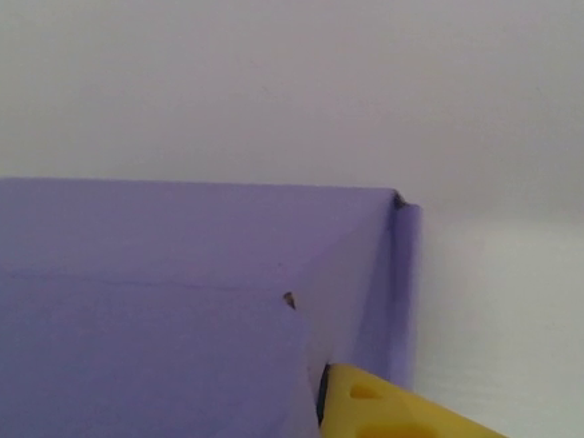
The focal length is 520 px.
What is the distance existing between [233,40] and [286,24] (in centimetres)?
2.3

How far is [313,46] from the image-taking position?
20.6cm

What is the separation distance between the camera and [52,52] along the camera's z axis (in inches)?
9.38

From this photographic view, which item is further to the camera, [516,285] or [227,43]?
[227,43]

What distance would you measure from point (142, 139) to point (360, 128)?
9.2cm

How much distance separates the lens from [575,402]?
0.169 metres

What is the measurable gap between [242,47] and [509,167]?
116 mm

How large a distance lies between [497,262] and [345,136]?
0.236ft

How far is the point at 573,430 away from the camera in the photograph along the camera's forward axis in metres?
0.168

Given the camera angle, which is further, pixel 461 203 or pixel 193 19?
pixel 193 19

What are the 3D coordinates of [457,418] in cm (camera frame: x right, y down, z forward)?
(2.3, 2.8, 7.2)

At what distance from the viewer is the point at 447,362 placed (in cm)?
18.1

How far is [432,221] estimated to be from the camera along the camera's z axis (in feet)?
0.613

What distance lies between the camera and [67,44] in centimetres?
23.7

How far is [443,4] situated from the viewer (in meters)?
0.194

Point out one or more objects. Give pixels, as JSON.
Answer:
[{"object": "paper box", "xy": [115, 338]}]

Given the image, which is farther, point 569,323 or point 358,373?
point 569,323

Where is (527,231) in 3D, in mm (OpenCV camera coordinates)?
(82, 4, 178)
